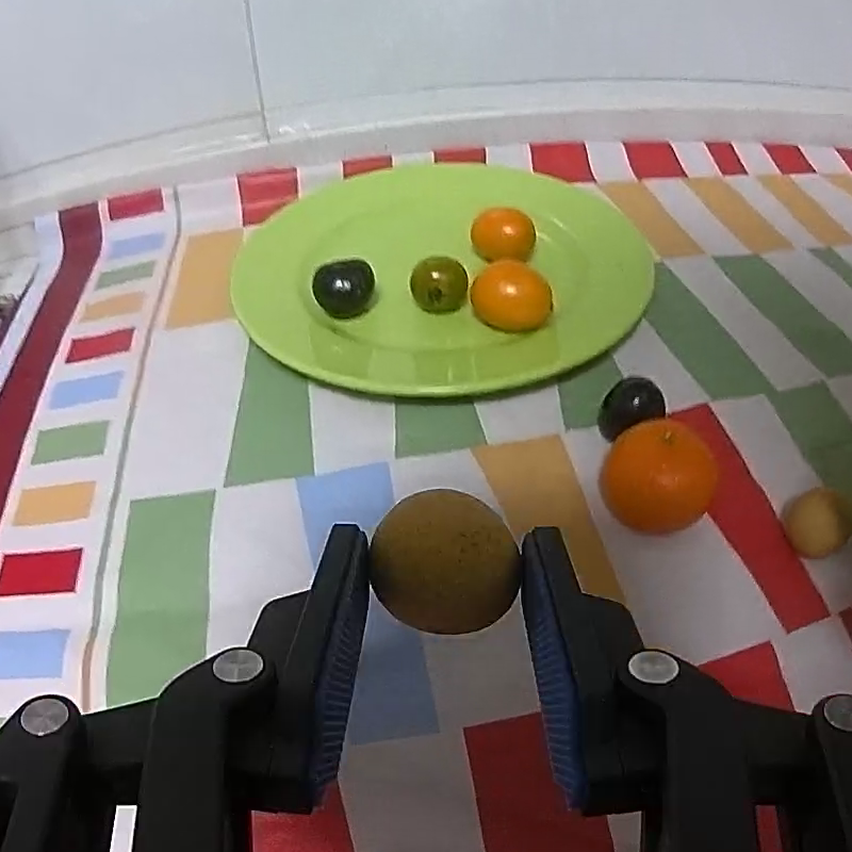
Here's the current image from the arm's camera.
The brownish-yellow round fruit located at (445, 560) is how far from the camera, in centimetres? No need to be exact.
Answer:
I'd estimate 11cm.
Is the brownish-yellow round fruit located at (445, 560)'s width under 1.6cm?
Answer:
no
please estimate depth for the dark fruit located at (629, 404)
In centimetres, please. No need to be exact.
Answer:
Somewhere near 24cm.
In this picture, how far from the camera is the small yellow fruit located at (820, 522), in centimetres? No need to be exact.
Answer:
Estimated at 20cm.
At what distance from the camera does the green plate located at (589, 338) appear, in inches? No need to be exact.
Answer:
11in from the camera.
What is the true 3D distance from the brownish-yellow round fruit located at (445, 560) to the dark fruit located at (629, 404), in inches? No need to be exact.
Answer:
Around 6in.
